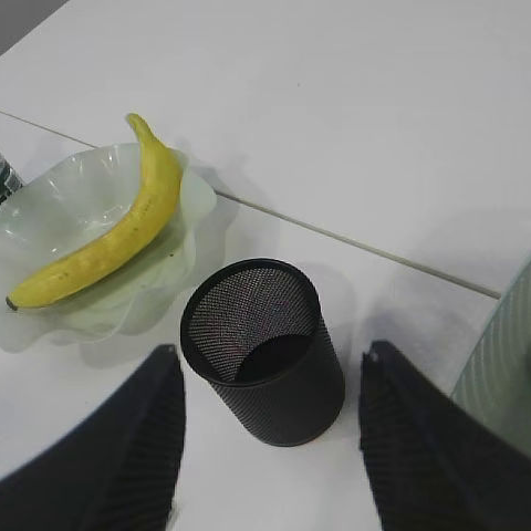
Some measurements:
The lateral correction needed for the banana seen at (85, 266) is to the left.
The camera depth at the banana seen at (85, 266) is 18.2 inches.
